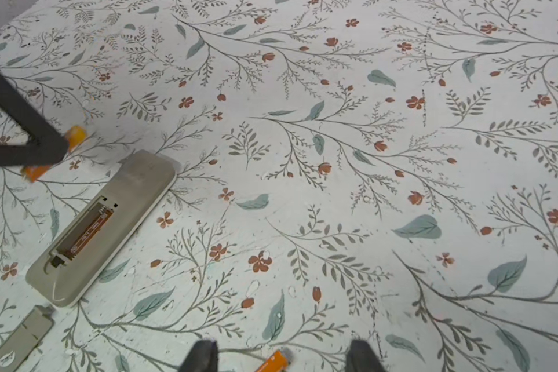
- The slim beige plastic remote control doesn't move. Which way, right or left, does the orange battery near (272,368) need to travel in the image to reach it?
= left
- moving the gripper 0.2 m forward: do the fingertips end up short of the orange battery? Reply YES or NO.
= NO.
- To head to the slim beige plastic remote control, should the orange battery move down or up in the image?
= up
